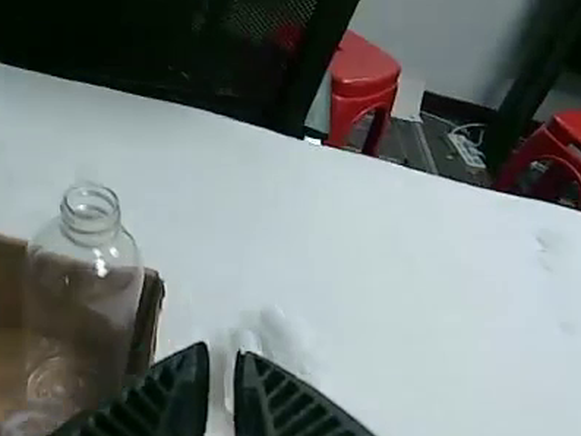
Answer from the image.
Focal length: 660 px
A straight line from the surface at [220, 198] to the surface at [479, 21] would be 1.85 meters long.
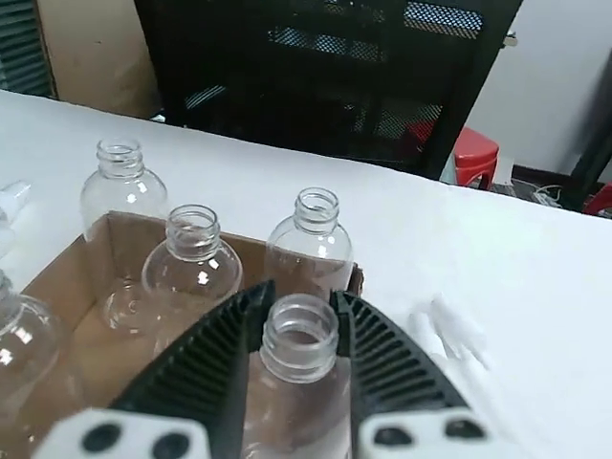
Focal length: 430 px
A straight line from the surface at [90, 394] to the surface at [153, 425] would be 0.21 meters long.
